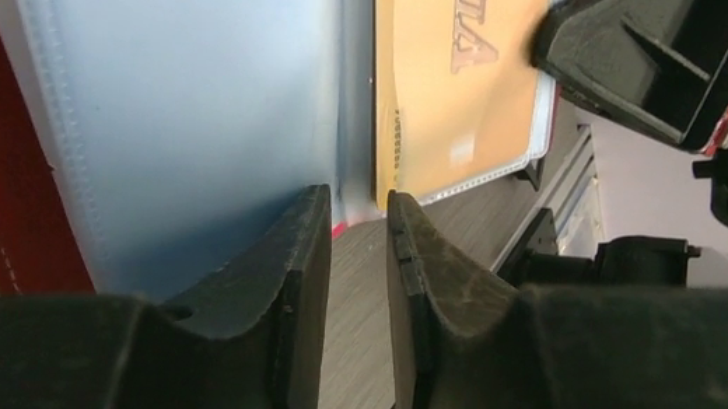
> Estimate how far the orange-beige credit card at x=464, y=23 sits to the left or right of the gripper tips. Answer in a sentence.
The horizontal offset in the image from the tool tip to the orange-beige credit card at x=464, y=23 is 27 mm right.
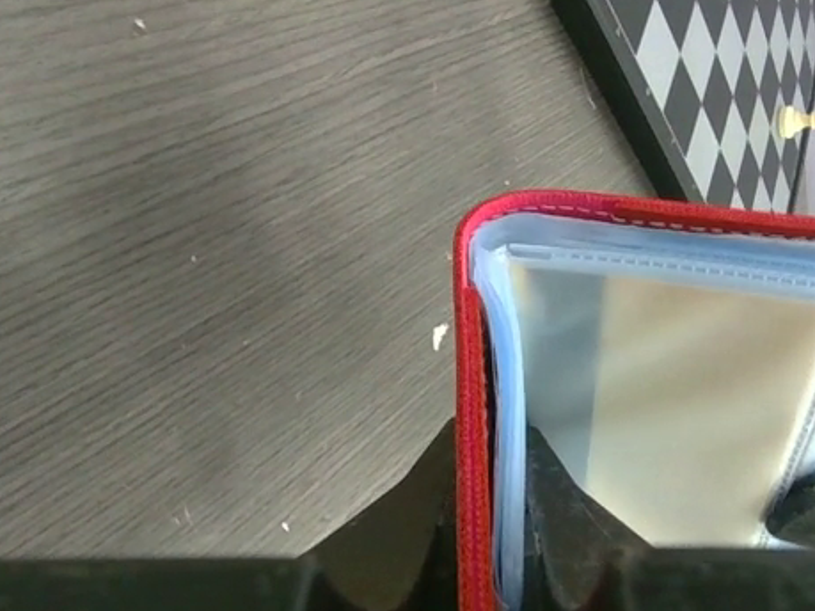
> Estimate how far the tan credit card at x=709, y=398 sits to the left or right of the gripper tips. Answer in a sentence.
The horizontal offset in the image from the tool tip to the tan credit card at x=709, y=398 is 41 mm right.
